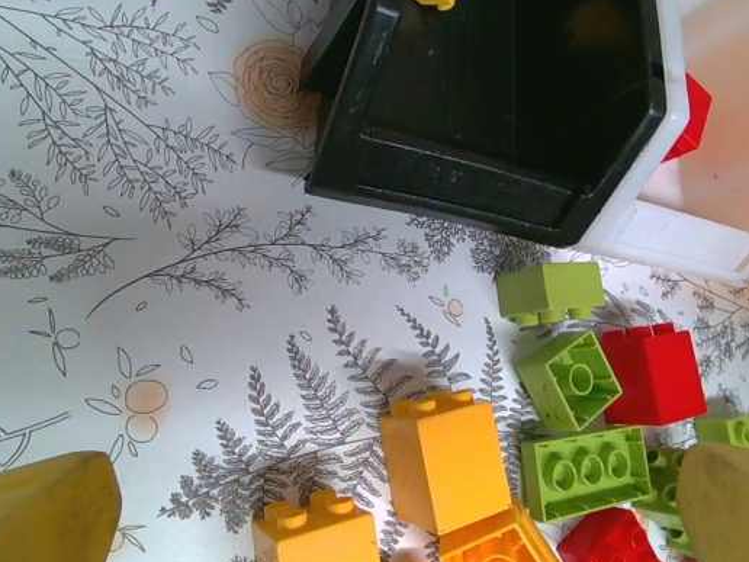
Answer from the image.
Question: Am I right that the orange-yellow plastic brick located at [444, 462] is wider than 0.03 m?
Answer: Yes

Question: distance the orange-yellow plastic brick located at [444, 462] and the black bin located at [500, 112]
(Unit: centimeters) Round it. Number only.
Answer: 17

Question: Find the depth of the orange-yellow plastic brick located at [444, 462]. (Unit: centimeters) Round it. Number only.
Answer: 19

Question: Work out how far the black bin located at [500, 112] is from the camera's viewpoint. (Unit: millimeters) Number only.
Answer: 275

